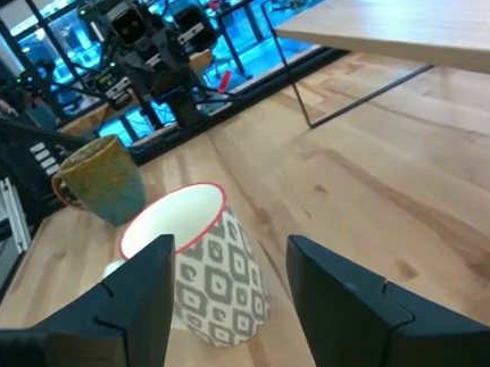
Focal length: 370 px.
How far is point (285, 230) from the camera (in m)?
0.370
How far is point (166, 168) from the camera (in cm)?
66.7
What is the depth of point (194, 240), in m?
0.226
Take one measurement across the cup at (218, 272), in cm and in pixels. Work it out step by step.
True size ≈ 12.7 cm
Edges: (155, 202), (264, 323)
Size in pixels = √((264 - 155)² + (323 - 202)²) = 163 px
